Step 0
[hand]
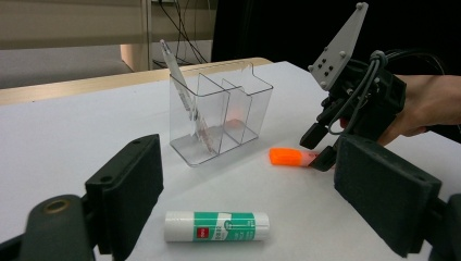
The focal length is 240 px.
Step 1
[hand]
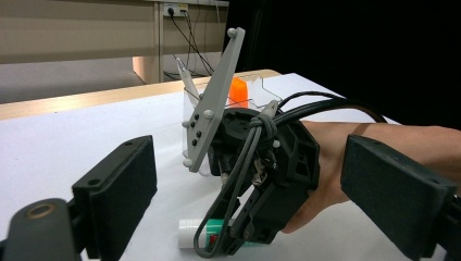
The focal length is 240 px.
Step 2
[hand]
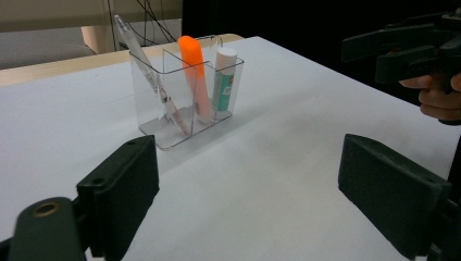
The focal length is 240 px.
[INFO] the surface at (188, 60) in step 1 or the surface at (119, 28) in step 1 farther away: the surface at (188, 60) in step 1
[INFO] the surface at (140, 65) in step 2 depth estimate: 23.7 centimetres
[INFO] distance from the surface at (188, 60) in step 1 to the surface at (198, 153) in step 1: 194.5 centimetres
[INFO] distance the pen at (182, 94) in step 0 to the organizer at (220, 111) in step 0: 4.6 centimetres
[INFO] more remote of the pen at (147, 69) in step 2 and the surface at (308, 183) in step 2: the surface at (308, 183) in step 2
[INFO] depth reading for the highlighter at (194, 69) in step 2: 24.3 centimetres
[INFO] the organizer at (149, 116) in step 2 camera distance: 27.2 centimetres
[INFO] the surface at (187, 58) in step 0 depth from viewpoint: 200.9 centimetres
